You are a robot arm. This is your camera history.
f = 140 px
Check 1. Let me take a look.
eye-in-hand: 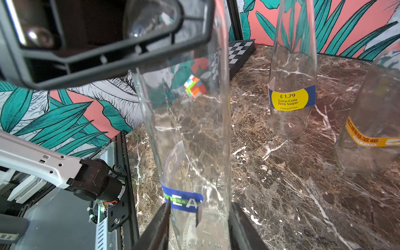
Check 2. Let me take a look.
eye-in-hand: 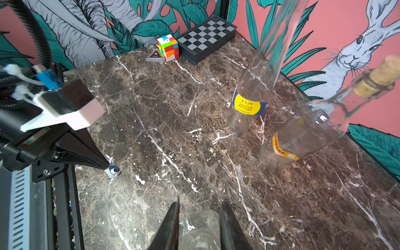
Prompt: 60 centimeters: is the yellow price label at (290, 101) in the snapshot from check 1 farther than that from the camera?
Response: nope

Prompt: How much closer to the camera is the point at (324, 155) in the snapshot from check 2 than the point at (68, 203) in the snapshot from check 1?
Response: 15.1 centimeters

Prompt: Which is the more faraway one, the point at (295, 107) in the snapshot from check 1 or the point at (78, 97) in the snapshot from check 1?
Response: the point at (78, 97) in the snapshot from check 1

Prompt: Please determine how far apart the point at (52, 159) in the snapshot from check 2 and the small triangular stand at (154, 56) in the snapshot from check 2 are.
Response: 45.6 centimeters

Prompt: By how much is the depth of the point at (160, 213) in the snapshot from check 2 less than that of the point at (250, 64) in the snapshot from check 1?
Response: 24.3 centimeters

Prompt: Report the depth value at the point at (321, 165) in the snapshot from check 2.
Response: 36.6 centimeters

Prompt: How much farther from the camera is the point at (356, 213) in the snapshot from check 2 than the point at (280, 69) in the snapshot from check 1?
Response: 9.2 centimeters

